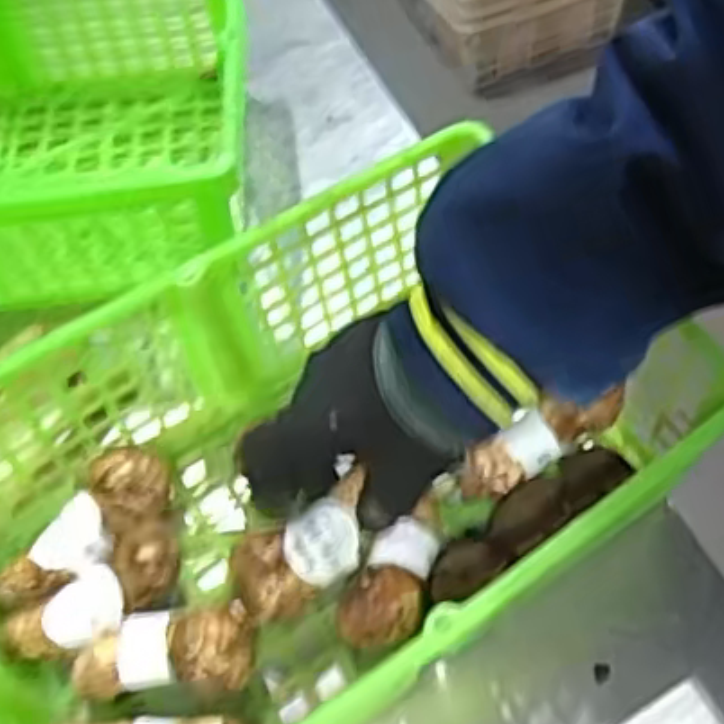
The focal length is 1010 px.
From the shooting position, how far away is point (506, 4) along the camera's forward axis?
4.987 ft

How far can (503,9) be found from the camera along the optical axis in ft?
5.002

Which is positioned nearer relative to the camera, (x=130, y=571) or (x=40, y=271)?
(x=130, y=571)

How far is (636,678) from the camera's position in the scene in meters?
0.471

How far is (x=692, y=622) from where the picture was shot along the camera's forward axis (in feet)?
1.576

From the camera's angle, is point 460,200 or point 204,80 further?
point 204,80

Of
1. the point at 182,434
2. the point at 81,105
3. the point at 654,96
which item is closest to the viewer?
the point at 654,96

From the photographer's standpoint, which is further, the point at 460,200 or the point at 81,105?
the point at 81,105

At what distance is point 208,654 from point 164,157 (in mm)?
328

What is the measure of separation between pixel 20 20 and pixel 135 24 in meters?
0.072

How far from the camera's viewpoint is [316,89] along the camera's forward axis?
70.5 cm

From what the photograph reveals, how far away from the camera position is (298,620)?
495 mm

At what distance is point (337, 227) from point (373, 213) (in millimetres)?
22

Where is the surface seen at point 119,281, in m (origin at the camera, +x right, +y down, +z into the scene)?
(-0.138, -0.047, 0.595)

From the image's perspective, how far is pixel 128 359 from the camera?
506mm

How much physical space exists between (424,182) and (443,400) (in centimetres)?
16.5

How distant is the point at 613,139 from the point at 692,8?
0.186 feet

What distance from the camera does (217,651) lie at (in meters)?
0.454

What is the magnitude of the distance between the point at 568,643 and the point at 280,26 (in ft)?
1.575

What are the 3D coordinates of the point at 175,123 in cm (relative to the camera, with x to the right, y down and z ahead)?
(-12.0, -15.5, 65.9)

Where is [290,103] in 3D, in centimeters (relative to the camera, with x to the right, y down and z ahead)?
(-4.9, -17.9, 69.7)

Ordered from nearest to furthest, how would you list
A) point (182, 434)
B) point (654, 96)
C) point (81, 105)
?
point (654, 96) < point (182, 434) < point (81, 105)

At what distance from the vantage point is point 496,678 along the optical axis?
481 mm
